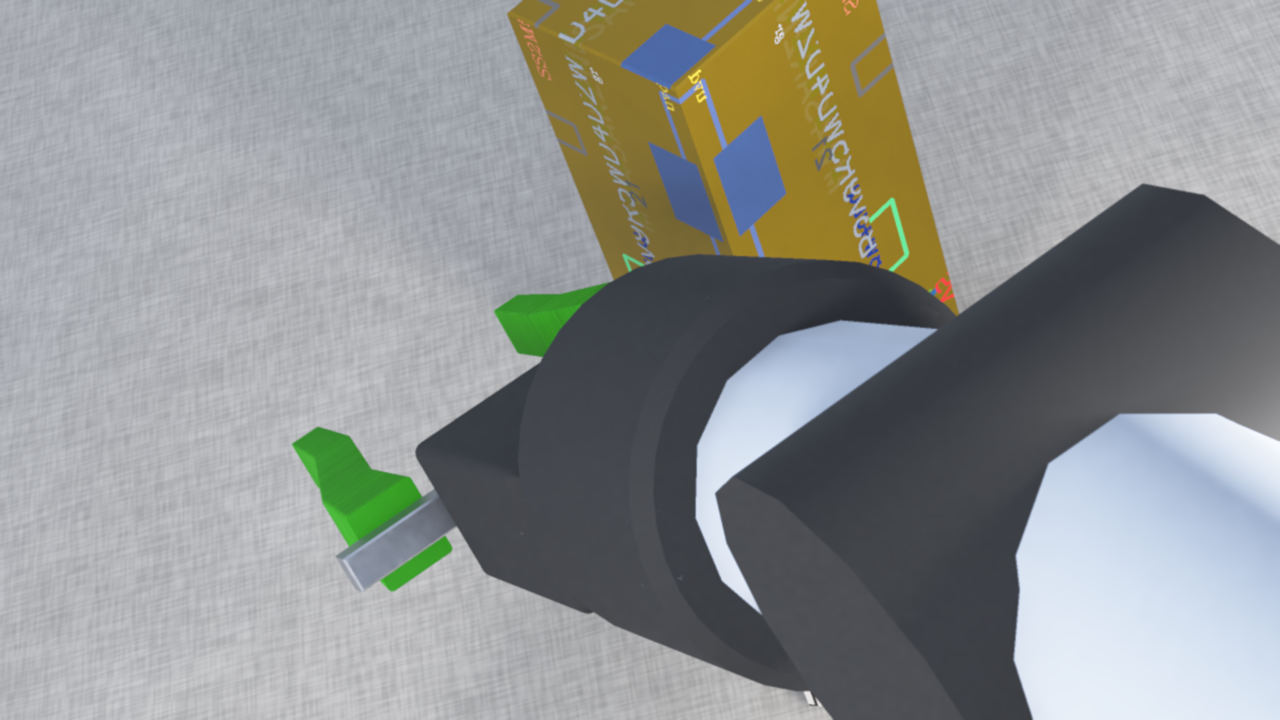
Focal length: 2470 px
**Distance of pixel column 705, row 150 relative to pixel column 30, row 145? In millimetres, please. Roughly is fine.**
roughly 461mm

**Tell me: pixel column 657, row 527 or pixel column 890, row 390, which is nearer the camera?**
pixel column 890, row 390

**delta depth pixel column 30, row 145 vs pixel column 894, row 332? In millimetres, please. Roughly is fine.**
roughly 633mm

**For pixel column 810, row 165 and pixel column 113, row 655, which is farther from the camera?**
pixel column 113, row 655

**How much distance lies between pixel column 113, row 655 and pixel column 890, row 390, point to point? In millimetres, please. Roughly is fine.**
roughly 529mm

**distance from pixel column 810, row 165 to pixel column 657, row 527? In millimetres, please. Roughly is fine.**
roughly 296mm

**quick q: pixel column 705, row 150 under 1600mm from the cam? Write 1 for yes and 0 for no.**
1

